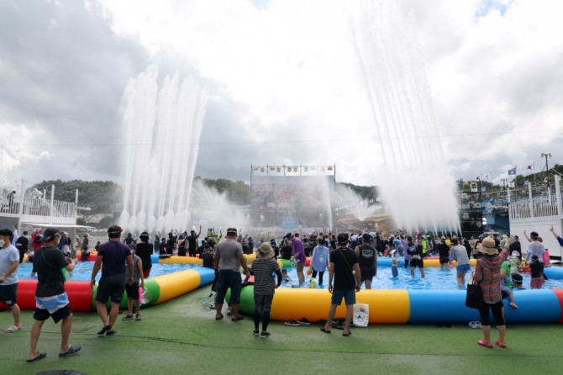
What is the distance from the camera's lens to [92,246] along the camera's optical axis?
26.3 metres

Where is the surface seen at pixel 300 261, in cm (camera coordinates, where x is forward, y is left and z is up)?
(1216, -65, -251)

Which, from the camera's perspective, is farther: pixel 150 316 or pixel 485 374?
pixel 150 316

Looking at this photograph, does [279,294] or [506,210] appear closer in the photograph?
[279,294]

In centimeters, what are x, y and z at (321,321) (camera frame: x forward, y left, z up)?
(694, -78, -262)

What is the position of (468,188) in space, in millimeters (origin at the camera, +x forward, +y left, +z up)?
(73188, -38492, -259)

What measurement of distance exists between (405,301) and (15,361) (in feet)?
20.7

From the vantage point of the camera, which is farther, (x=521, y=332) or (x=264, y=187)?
(x=264, y=187)

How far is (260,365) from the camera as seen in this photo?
15.4 ft

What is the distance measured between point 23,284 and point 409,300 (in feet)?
27.4

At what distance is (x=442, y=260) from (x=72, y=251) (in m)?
17.6

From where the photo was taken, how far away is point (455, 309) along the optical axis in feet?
22.2

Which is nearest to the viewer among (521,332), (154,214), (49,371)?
(49,371)

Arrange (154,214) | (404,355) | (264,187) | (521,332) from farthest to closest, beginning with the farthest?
(264,187) → (154,214) → (521,332) → (404,355)

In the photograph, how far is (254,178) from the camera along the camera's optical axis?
56000 mm

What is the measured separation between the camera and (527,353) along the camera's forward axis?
17.0 ft

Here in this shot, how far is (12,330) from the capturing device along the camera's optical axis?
6.03m

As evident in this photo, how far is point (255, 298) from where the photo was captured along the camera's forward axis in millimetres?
6176

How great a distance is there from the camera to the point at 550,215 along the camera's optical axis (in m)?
21.8

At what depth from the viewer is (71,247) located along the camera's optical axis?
1777 centimetres

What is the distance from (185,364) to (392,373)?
8.80 feet

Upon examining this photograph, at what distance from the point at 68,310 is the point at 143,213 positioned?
29677mm

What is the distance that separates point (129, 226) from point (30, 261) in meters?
15.4
